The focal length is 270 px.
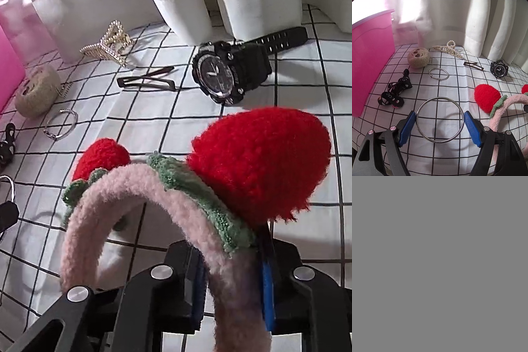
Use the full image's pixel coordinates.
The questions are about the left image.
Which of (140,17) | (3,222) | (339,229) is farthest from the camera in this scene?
(140,17)

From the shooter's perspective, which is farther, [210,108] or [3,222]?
[210,108]

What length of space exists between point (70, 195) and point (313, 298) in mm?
140

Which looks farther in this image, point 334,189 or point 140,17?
point 140,17

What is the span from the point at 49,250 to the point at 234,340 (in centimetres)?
19.0

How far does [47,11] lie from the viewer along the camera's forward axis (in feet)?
1.025

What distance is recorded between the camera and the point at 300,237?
157 millimetres

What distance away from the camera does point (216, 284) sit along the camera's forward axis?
88 millimetres

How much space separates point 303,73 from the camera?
0.225 meters

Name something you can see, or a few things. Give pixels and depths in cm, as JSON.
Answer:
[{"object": "strawberry headband", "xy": [186, 211], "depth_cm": 9.8}]

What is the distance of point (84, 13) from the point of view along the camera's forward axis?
1.086 ft

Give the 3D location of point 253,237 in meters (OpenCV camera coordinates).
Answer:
(0.027, 0.022, 0.093)

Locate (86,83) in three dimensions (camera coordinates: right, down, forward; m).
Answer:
(-0.123, -0.118, 0.332)

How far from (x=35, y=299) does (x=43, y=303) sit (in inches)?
0.48

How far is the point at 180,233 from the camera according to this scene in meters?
0.187

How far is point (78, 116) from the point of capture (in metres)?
0.298

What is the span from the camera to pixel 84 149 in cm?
26.3

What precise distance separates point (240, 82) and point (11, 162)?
0.291 metres
